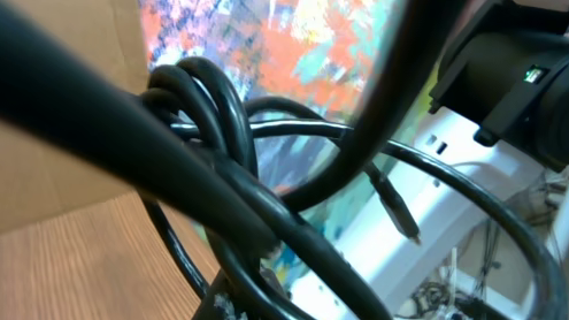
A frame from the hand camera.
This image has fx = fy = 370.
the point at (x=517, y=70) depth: 21.3 centimeters
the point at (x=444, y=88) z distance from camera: 24.8 centimeters
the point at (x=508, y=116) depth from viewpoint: 20.6 centimeters
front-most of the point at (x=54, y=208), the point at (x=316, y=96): the point at (x=54, y=208)
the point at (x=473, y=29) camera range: 24.8 centimeters
